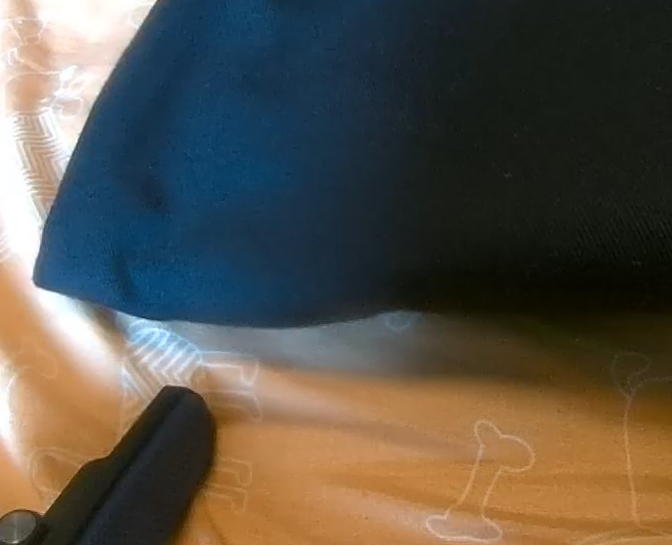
camera range to the spot at pixel 196,139 (inches) ... 4.8
the spot at pixel 267,438 range from camera (inches) ... 4.1
camera-to-spot at pixel 297,423 distance (inches) ... 4.1
more distant of the spot at pixel 342,544 / the spot at pixel 228,147 ... spot at pixel 228,147
depth of the spot at pixel 297,538 (inches) ... 3.7
estimated depth of the spot at pixel 334,271 (inches) ... 4.0
